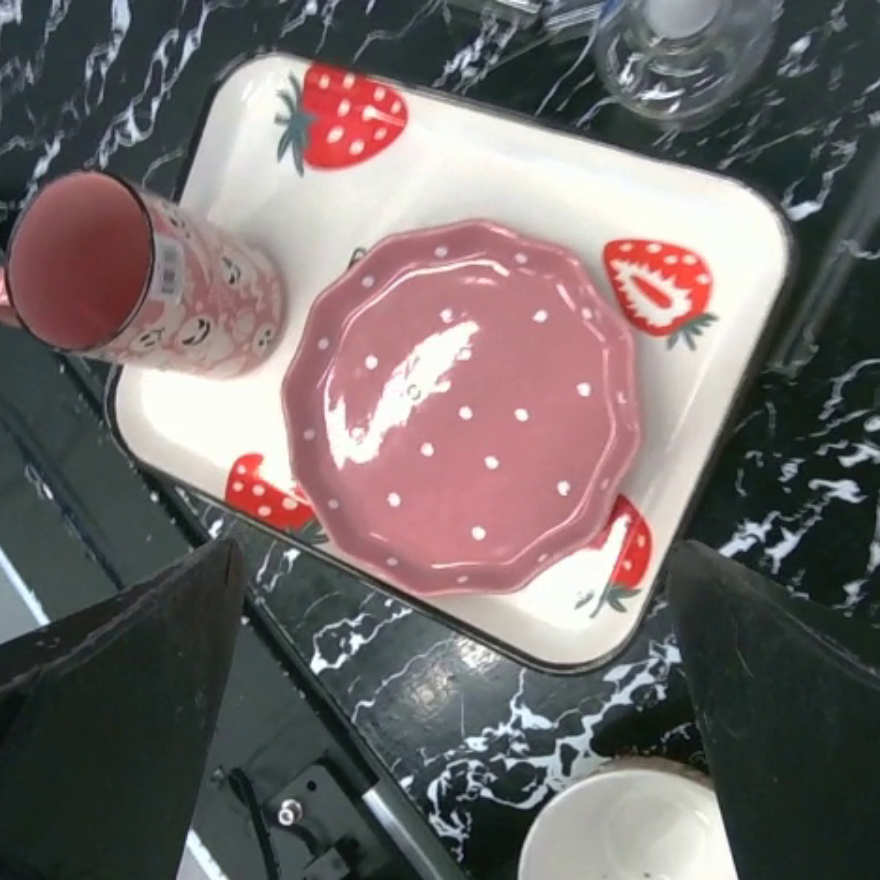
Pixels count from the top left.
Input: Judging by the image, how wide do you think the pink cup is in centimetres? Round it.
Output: 8 centimeters
